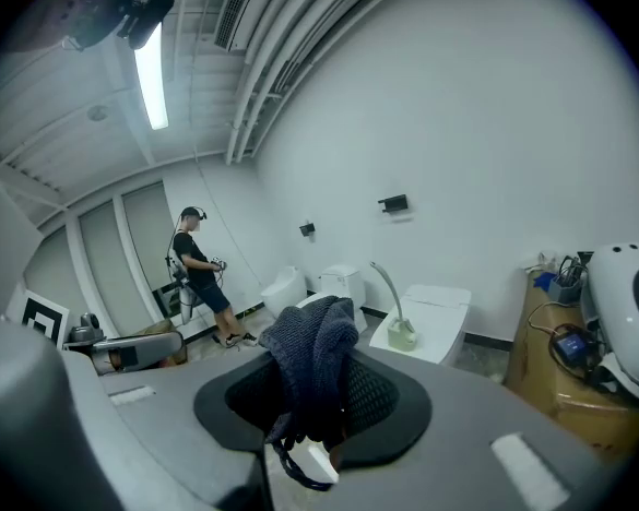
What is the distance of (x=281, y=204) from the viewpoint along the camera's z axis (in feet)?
7.804

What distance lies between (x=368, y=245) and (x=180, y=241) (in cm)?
186.2

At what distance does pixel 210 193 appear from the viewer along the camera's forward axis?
2.241 meters

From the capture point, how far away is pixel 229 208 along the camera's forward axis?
242.5cm

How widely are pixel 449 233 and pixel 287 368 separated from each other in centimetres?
116.8

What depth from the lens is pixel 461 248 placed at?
0.843 metres

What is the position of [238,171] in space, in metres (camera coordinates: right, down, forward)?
(-1.370, -1.443, 2.476)

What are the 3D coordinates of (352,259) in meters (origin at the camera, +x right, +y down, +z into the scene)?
(0.333, 0.039, 1.653)

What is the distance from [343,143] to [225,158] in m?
2.136

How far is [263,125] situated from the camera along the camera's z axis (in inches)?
73.39

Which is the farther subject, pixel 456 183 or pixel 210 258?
pixel 210 258

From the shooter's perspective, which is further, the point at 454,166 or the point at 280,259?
the point at 280,259

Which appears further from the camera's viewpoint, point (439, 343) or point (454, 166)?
point (454, 166)

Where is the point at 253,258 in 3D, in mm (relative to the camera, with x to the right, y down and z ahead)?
(-1105, 43, 2652)

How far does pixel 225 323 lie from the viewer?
1.791m

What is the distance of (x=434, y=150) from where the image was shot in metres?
0.760

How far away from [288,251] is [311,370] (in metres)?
2.726

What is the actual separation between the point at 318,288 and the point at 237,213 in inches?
70.47

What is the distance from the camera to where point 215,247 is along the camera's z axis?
7.583 feet

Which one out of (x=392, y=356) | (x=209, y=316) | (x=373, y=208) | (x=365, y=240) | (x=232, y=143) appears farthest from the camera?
(x=209, y=316)

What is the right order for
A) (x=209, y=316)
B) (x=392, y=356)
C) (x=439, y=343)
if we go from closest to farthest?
(x=392, y=356), (x=439, y=343), (x=209, y=316)

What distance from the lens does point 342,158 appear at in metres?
1.290

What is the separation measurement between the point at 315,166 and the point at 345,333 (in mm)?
1760
